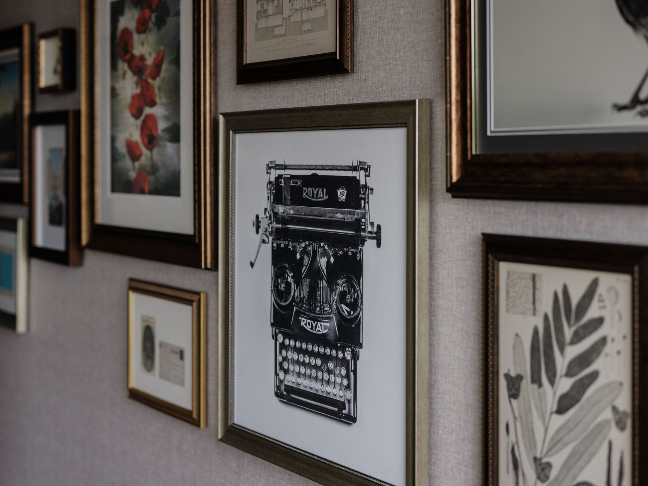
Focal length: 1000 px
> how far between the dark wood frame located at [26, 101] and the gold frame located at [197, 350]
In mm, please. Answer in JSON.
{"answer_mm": 878}
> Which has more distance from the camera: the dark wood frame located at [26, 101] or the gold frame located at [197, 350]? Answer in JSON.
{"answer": "dark wood frame"}
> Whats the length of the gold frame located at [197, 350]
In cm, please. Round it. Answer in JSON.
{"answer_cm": 28}
